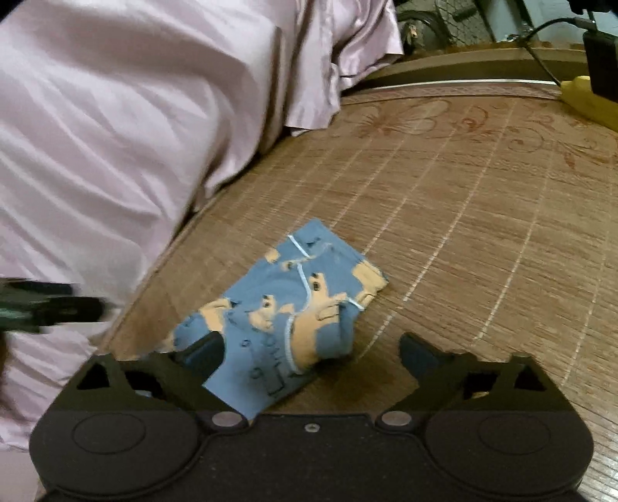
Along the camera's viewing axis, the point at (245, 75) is 37 centimetres out.
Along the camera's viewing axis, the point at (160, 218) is 51 centimetres out.
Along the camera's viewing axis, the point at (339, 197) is 33 centimetres out.
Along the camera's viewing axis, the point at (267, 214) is 40 centimetres out.
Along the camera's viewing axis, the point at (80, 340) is 48 centimetres out.
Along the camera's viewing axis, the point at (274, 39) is 34 centimetres out.
